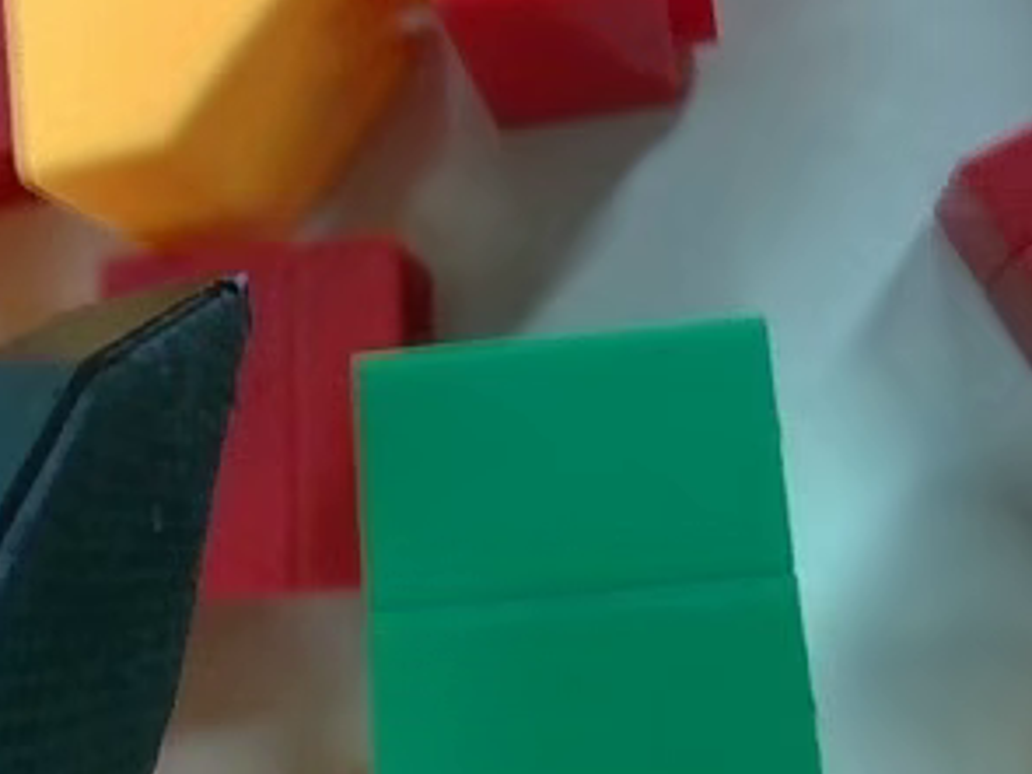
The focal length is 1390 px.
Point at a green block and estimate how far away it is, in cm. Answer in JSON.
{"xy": [592, 698], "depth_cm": 9.5}
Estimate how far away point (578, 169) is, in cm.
13.5
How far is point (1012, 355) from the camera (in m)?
0.13
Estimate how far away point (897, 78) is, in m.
0.13
